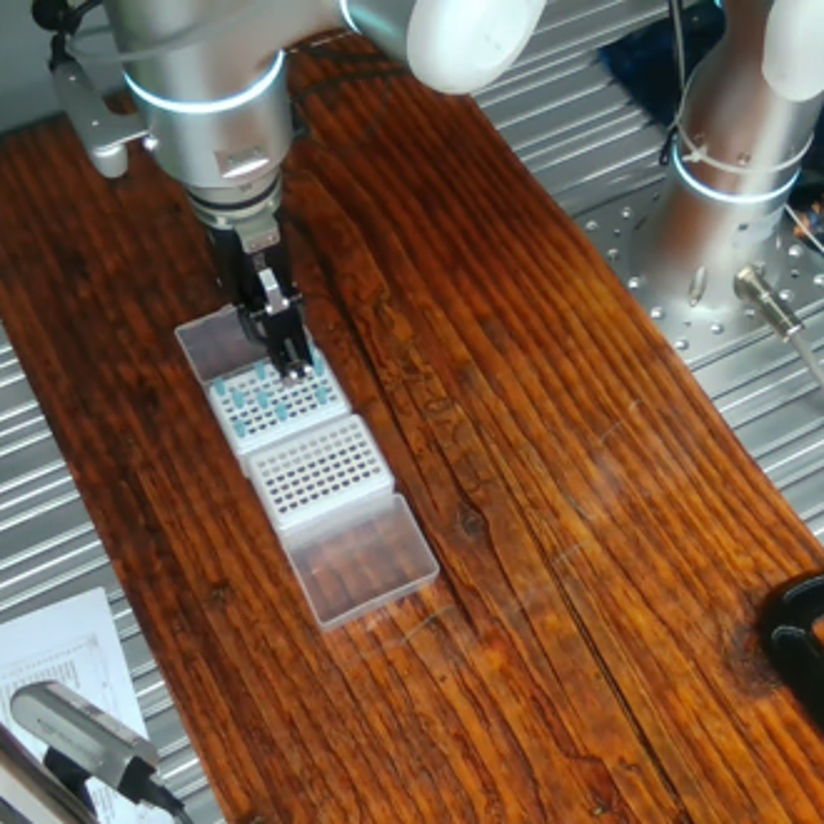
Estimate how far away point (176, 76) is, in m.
0.686
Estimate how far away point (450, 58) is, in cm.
65.7
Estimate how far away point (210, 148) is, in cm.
73.9
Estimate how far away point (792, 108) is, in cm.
101.1
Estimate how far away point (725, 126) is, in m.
1.040
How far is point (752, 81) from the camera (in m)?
0.989
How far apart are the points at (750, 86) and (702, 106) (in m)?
0.063
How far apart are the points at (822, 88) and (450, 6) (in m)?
0.504
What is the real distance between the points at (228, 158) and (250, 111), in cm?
3.7
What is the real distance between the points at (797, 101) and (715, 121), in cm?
7.5
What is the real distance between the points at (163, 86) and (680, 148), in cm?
57.9
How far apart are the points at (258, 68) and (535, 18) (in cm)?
17.2
